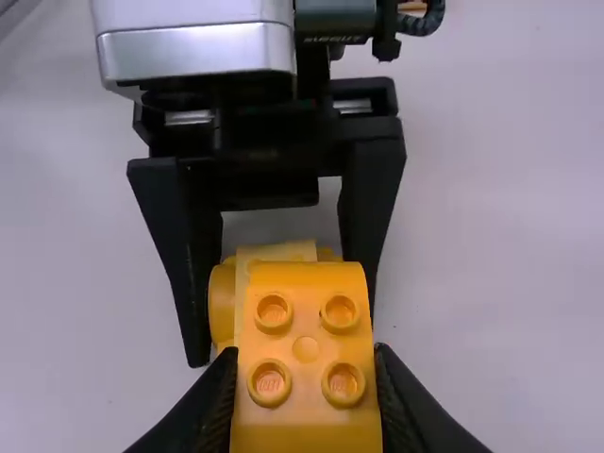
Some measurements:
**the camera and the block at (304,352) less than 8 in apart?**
yes

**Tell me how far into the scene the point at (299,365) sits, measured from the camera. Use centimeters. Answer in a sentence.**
The z-distance from the camera to the point at (299,365) is 8.2 cm.

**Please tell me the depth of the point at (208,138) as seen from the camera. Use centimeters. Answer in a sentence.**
Relative to the camera, the point at (208,138) sits at a depth of 13.5 cm.

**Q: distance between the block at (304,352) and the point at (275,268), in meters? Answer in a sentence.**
The distance from the block at (304,352) to the point at (275,268) is 0.025 m.

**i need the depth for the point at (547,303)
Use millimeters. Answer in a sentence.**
The point at (547,303) has a depth from the camera of 172 mm.

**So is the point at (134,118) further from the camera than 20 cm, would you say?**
no

